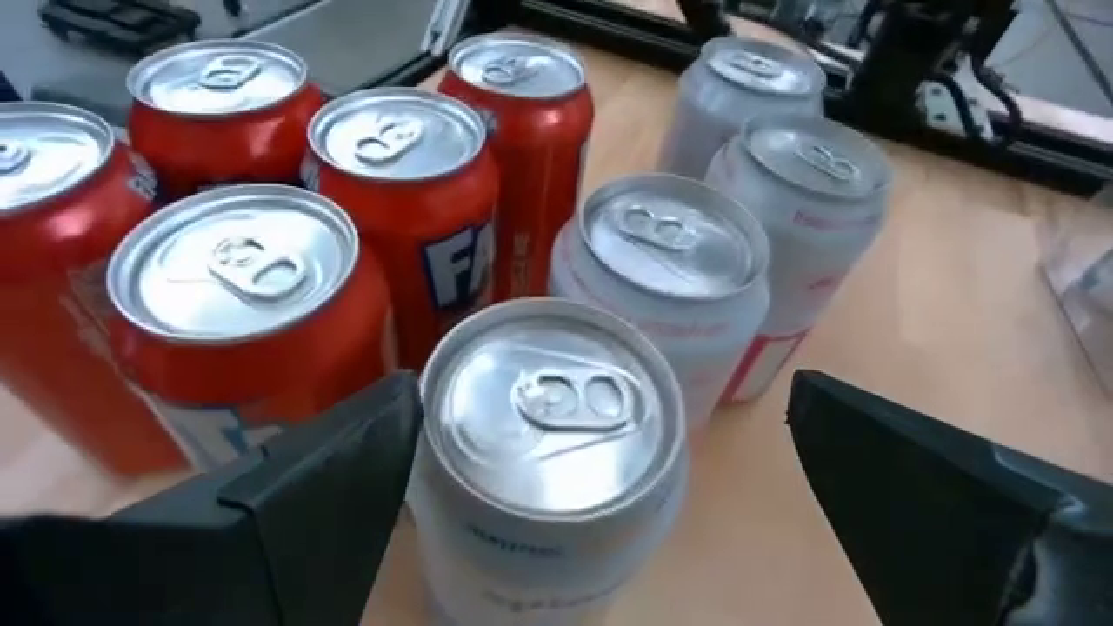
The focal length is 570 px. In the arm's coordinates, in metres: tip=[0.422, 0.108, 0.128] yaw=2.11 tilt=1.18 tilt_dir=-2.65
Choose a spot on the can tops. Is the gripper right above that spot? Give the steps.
Can tops: at (553, 399)
Where the gripper would land: (602, 425)
Gap right in the picture ≈ -0.011 m
Gap up in the picture ≈ 0.005 m
Picture right, in the arm's axes = (cos(yaw), sin(yaw)) = (cos(2.11), sin(2.11)) = (-0.513, 0.858)
Picture up, in the arm's axes = (-sin(yaw), cos(yaw)) = (-0.858, -0.513)
Move = gap right × picture right + gap up × picture up = -0.011 × (-0.513, 0.858) + 0.005 × (-0.858, -0.513) = (0.001, -0.012) m
Target = tip + move = (0.422, 0.108) + (0.001, -0.012) = (0.423, 0.096) m
Length of the move = √(0.001² + (-0.012)²) = 0.012 m
Lined up (within 0.02 m)? 0.012 < 0.02, so yes
